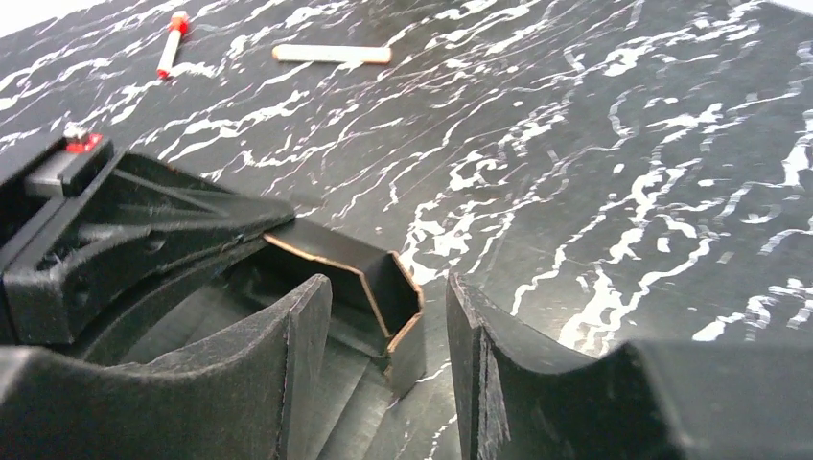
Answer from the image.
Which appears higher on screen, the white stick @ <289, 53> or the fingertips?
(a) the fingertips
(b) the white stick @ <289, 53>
(b) the white stick @ <289, 53>
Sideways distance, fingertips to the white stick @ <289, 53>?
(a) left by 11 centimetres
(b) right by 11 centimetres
(a) left by 11 centimetres
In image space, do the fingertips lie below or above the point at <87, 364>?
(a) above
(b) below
(a) above
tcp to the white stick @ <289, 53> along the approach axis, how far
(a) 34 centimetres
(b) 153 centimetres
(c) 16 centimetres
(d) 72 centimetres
(a) 34 centimetres
